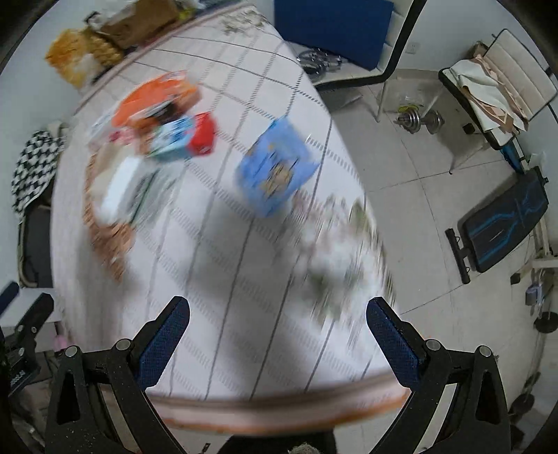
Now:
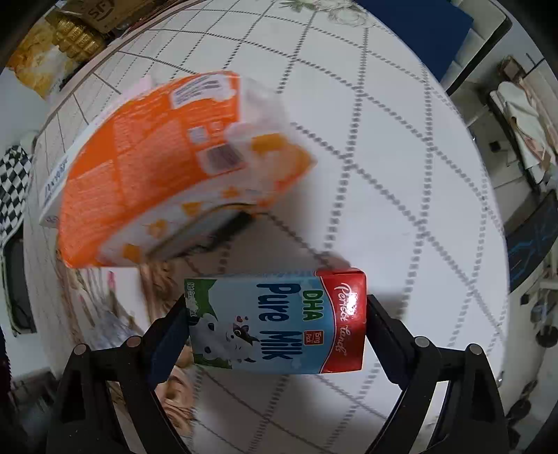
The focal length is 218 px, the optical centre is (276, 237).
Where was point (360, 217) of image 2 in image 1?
[220, 106]
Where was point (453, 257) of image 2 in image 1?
[266, 111]
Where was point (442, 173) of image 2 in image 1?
[265, 83]
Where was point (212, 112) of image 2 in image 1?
[172, 82]
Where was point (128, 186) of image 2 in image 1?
[142, 102]
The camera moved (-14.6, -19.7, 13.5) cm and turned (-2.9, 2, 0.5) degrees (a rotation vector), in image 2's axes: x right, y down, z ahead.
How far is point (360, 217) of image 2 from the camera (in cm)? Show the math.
Match in image 1: (220, 106)
Lens distortion: too large to triangulate
Depth by eye: about 12.5 cm
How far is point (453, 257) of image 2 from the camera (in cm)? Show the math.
Match in image 1: (266, 111)
Lens distortion: too large to triangulate
Depth by eye: about 11.3 cm
